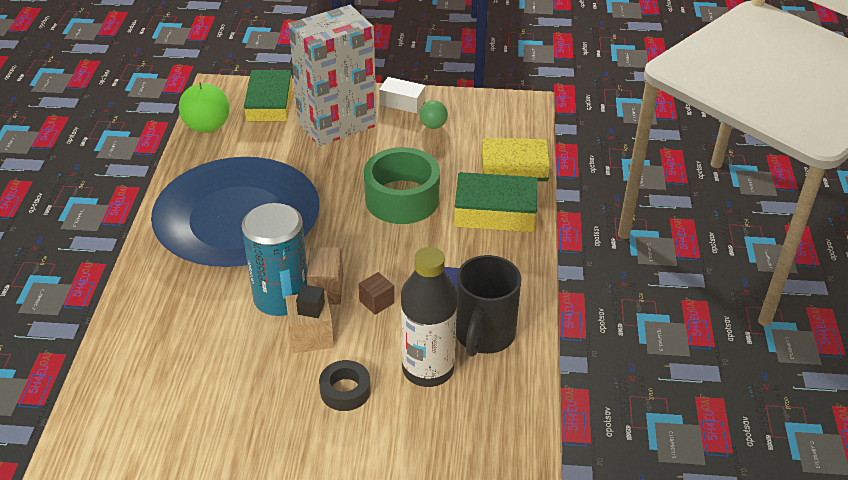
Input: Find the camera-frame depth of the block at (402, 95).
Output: The depth of the block at (402, 95) is 1.46 metres.
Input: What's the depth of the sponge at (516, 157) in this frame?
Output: The camera sees the sponge at (516, 157) at a depth of 1.35 metres.
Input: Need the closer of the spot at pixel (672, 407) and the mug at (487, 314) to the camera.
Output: Between the spot at pixel (672, 407) and the mug at (487, 314), the one that comes first in depth is the mug at (487, 314).
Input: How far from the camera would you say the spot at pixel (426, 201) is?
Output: Looking through the camera, the spot at pixel (426, 201) is about 1.29 metres away.
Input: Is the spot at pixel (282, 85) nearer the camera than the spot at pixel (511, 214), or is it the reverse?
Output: The spot at pixel (282, 85) and the spot at pixel (511, 214) differ in depth, and the closer of them is the spot at pixel (511, 214).
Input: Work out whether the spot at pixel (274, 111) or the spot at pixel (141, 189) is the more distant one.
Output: Comparing the spot at pixel (274, 111) with the spot at pixel (141, 189), the object at greater depth is the spot at pixel (141, 189).
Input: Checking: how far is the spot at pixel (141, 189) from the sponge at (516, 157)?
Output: The straight-line distance between the spot at pixel (141, 189) and the sponge at (516, 157) is 1.42 metres.
